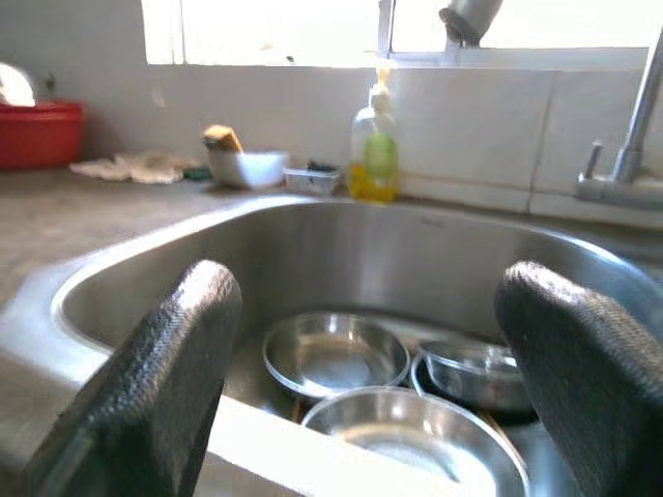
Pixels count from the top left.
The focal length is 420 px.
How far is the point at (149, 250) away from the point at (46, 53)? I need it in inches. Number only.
32.2

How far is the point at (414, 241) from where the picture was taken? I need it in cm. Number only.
61.7

